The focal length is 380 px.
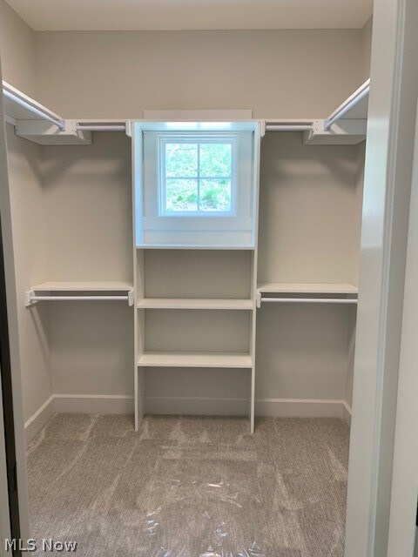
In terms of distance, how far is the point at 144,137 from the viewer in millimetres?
2619

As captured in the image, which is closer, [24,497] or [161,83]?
[24,497]

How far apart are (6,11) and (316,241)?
2396mm

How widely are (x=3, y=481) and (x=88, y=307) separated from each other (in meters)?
2.17

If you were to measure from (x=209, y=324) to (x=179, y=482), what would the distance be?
1077mm

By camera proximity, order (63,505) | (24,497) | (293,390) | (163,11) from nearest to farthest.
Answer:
(24,497) < (63,505) < (163,11) < (293,390)

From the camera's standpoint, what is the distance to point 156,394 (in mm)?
2861

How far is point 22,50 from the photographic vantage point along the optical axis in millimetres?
2410

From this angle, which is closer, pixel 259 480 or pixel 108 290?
pixel 259 480

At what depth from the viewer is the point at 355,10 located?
2279 mm

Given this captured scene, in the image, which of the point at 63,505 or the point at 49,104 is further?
the point at 49,104

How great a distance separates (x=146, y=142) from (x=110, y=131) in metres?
0.28

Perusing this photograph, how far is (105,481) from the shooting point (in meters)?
2.07

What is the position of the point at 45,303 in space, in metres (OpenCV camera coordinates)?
(-1.18, 0.18, 2.76)

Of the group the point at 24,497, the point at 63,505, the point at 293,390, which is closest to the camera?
the point at 24,497

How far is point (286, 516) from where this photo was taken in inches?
71.9

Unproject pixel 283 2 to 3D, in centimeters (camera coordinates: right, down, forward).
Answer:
(43, -160, 220)

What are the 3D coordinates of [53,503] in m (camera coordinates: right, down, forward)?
(-0.77, 1.12, 1.90)

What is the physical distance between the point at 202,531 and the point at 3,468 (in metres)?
1.34

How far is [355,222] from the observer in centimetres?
261

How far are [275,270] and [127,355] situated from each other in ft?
4.16

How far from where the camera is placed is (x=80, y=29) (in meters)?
2.54

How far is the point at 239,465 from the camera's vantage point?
2.23m
